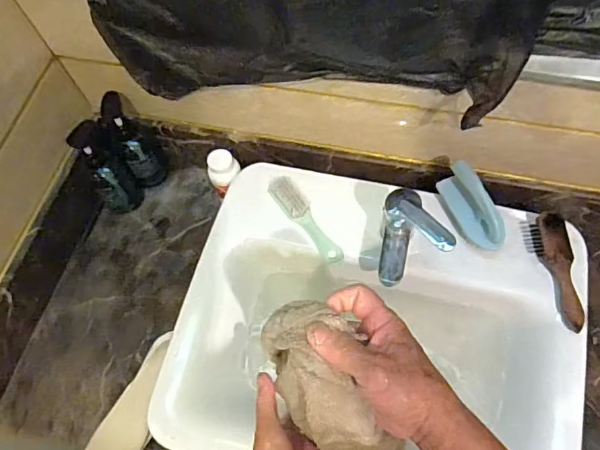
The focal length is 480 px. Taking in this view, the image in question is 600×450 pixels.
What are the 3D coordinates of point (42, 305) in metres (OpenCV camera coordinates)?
(-0.414, 0.133, 0.789)

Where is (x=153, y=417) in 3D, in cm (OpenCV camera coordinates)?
(-18.7, 24.7, 60.0)

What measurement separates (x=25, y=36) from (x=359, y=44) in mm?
501

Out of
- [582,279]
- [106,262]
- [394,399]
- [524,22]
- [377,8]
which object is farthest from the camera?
[106,262]

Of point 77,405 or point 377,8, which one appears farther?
point 77,405

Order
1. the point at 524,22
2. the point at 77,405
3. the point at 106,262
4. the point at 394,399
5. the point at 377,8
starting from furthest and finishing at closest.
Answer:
the point at 106,262
the point at 77,405
the point at 377,8
the point at 524,22
the point at 394,399

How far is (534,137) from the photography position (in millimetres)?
671

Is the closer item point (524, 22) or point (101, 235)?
point (524, 22)

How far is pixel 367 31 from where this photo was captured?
0.54 m

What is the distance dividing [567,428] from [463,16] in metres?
0.50

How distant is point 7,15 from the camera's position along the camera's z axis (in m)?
0.72

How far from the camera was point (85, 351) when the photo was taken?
2.474 feet

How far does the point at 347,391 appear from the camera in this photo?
376 mm

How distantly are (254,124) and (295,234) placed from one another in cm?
20.7

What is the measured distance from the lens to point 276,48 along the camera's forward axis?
59.5 centimetres

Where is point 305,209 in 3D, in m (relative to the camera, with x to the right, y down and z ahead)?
(0.009, -0.020, 0.714)

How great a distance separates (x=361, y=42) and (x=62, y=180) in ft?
1.79

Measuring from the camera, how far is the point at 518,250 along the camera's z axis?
0.66 m

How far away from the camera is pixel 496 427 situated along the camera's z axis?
607mm

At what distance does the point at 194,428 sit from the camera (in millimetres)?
619

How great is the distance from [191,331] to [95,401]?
20.6 centimetres

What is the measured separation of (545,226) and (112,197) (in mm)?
684
